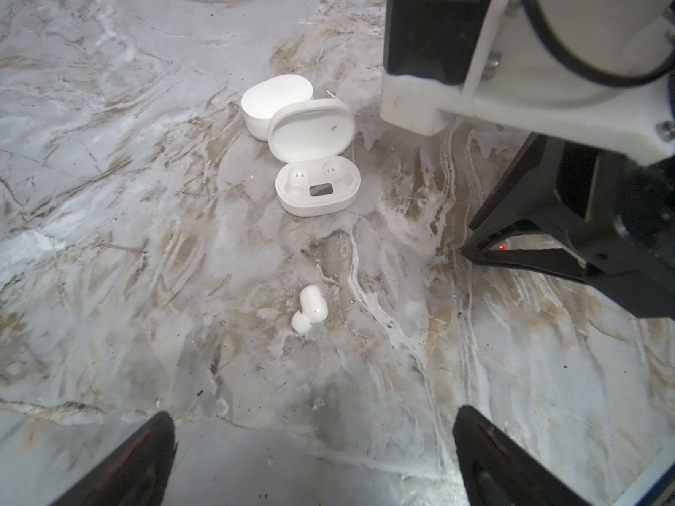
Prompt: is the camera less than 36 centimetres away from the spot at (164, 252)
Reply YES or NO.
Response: YES.

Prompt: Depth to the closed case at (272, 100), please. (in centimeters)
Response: The closed case at (272, 100) is at a depth of 22.1 centimetres.

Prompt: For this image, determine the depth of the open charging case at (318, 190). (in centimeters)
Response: The distance from the camera to the open charging case at (318, 190) is 19.3 centimetres.

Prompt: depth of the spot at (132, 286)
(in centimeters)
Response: The range from the camera to the spot at (132, 286) is 17.2 centimetres.

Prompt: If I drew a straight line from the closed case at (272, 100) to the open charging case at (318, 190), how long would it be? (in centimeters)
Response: distance from the closed case at (272, 100) to the open charging case at (318, 190) is roughly 8.5 centimetres

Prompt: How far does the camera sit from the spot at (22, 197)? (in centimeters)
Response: Measured from the camera, the spot at (22, 197) is 19.5 centimetres away.

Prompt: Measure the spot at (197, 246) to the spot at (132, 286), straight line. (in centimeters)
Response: The distance of the spot at (197, 246) from the spot at (132, 286) is about 4.7 centimetres.

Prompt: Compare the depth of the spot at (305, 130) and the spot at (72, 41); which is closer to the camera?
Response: Of the two, the spot at (305, 130) and the spot at (72, 41), the one nearest the camera is the spot at (305, 130).

